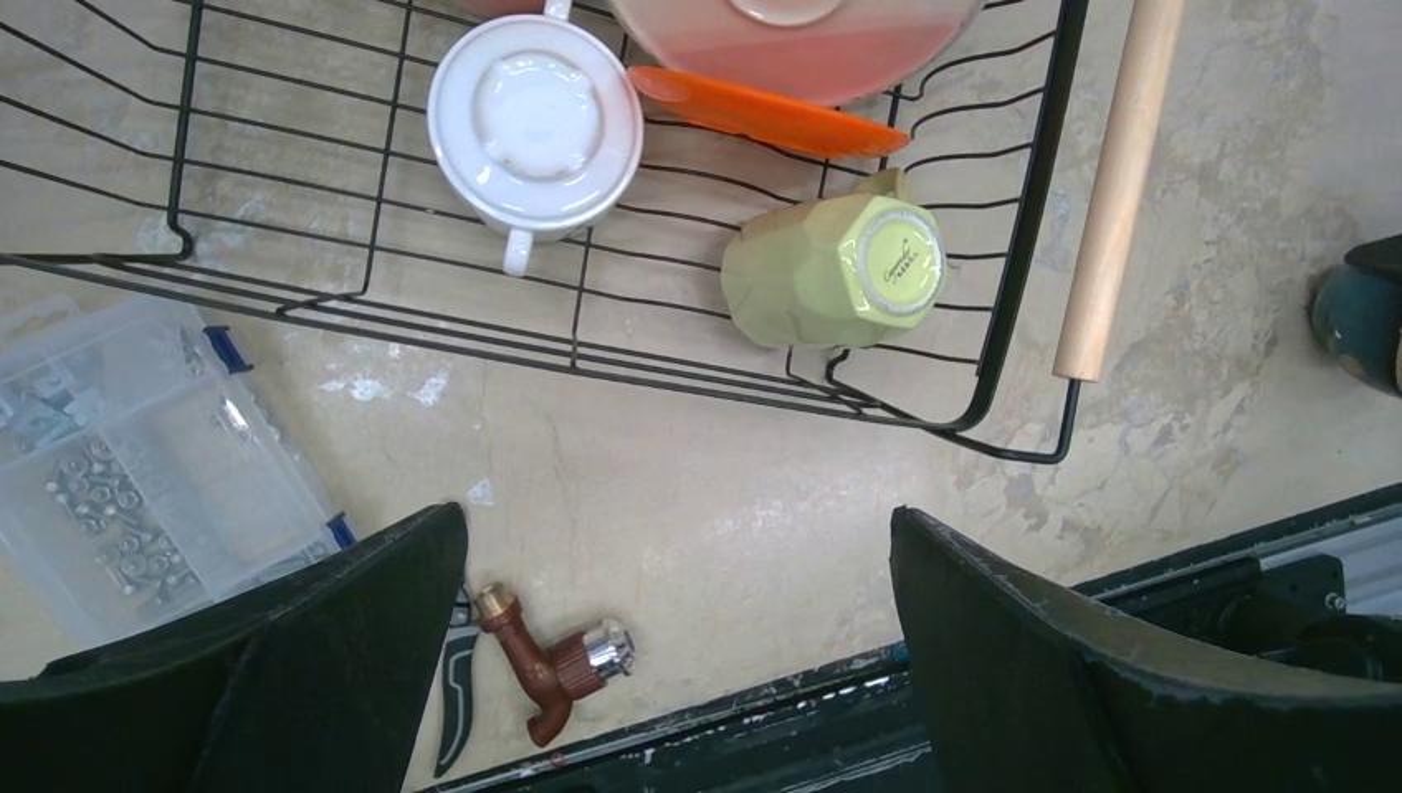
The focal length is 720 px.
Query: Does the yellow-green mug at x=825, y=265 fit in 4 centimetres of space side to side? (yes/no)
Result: no
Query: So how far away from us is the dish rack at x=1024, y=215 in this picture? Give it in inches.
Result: 13.0 inches or so.
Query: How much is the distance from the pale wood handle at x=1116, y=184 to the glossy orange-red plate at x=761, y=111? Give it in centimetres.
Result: ~15.2 centimetres
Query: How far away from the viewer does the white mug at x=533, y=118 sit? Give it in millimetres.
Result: Around 349 millimetres.
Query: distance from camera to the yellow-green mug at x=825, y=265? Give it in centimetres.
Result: Close to 32.7 centimetres.
